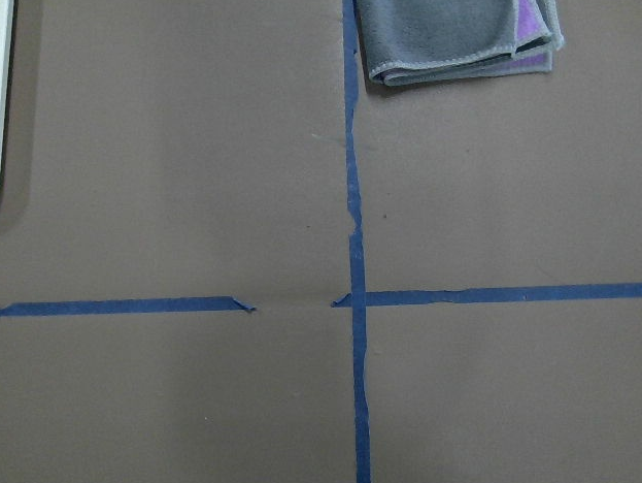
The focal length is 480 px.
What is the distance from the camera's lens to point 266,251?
13.48 inches

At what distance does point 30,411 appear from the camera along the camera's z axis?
34.7 centimetres

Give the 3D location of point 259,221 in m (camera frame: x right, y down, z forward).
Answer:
(-0.045, -0.015, 0.344)

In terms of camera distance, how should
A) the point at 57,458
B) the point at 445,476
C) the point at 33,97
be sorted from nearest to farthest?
1. the point at 445,476
2. the point at 57,458
3. the point at 33,97

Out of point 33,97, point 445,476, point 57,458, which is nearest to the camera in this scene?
point 445,476

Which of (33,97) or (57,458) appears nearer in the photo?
(57,458)

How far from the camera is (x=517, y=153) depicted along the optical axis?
1.096 ft

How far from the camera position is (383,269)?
33.5 cm

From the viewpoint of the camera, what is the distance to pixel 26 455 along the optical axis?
345mm

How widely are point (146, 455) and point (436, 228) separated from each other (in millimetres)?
260

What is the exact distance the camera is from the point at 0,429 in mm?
348

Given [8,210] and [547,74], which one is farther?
[8,210]

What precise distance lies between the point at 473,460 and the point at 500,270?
0.129 meters

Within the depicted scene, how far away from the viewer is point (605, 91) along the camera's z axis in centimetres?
33.2

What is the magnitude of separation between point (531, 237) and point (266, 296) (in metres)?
0.189

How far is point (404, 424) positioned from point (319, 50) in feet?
0.897

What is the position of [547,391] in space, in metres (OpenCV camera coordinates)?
(0.153, 0.101, 0.321)

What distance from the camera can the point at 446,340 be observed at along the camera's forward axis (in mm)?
328

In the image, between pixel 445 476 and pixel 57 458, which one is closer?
pixel 445 476

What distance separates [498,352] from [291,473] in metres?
0.165

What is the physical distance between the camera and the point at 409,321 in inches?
13.04

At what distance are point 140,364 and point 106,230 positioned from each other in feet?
0.333

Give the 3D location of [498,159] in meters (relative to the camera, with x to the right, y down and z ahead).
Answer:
(0.125, -0.058, 0.335)
